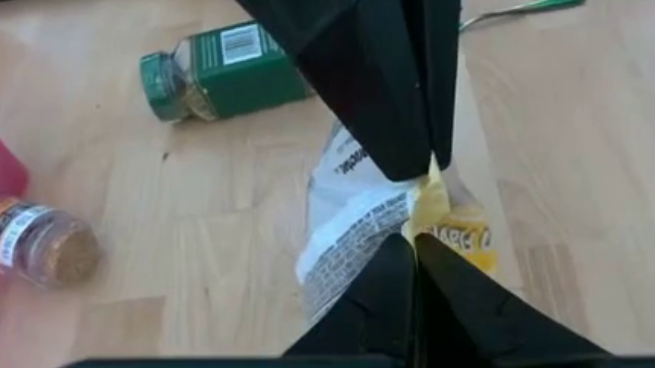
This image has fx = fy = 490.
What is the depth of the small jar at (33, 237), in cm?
25.2
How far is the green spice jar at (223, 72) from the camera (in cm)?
30.0
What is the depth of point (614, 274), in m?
0.240
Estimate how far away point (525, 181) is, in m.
0.273
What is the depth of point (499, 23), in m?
0.339
